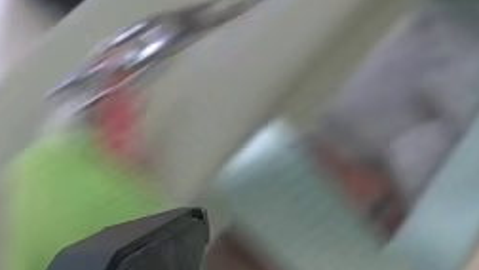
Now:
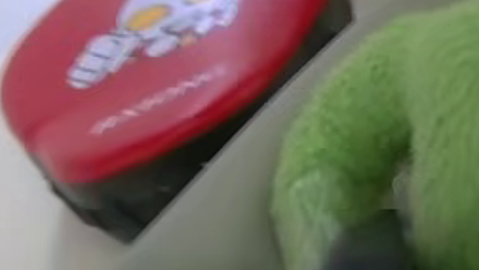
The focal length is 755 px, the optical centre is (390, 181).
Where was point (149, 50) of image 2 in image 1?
out of view
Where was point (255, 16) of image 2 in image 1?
out of view
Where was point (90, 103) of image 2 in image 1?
out of view
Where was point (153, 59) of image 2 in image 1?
out of view
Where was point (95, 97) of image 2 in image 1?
out of view
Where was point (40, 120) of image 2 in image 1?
out of view
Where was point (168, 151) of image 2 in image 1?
out of view
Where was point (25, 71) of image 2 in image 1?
out of view
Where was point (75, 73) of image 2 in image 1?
out of view
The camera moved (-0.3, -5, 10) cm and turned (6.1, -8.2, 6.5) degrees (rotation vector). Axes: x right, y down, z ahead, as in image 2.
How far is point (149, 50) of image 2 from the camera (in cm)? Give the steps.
Match in image 1: out of view, so can't triangulate
Estimated depth: about 35.3 cm
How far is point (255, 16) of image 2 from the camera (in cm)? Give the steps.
Match in image 1: out of view, so can't triangulate
Estimated depth: about 34.4 cm
